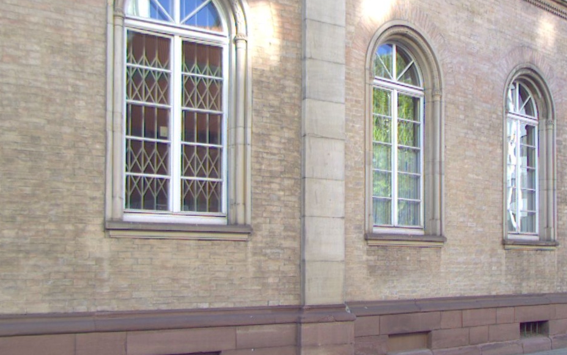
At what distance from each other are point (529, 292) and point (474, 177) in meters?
2.32

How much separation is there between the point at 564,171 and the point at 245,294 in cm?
704

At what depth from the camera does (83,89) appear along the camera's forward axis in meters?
6.05

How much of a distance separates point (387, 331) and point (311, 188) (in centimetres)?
235

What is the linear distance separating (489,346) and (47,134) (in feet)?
22.5

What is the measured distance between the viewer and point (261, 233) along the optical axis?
22.2 ft

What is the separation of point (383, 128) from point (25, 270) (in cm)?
514

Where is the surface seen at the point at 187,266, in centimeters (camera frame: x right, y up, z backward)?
(-101, -90, -630)

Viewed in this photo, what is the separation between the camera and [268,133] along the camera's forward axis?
6915 millimetres

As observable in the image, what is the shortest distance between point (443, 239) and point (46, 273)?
549 cm

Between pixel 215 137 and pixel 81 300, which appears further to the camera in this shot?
pixel 215 137

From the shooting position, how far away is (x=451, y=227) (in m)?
8.82

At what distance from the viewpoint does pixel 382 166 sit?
8615 millimetres

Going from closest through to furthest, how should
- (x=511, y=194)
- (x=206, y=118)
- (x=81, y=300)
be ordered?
1. (x=81, y=300)
2. (x=206, y=118)
3. (x=511, y=194)

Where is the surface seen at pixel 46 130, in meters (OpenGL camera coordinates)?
(-2.23, 0.41, -5.87)

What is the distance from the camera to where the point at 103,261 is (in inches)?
233

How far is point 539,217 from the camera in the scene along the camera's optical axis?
1040cm

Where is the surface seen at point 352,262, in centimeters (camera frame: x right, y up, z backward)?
(90, -105, -767)

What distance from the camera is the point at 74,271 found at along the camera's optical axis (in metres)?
5.84

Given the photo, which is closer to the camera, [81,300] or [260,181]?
[81,300]

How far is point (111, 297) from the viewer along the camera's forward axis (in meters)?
5.96

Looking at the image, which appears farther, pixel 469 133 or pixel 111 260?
pixel 469 133

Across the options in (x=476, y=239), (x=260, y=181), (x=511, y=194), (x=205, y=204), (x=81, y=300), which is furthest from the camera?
(x=511, y=194)
